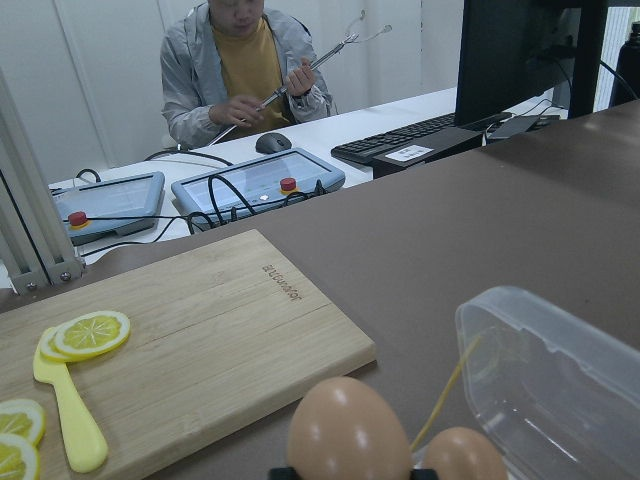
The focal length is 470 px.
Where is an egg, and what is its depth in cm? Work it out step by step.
Pixel: (347, 435)
Edges: (290, 428), (402, 428)
Apparent size = 402 − 290 = 112 px
True size ≈ 3.7 cm
Depth = focal length × true size ÷ apparent size = 470 × 3.7 ÷ 112 = 15.5 cm
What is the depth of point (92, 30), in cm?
205.4
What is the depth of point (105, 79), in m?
2.157
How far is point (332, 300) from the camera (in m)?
0.436
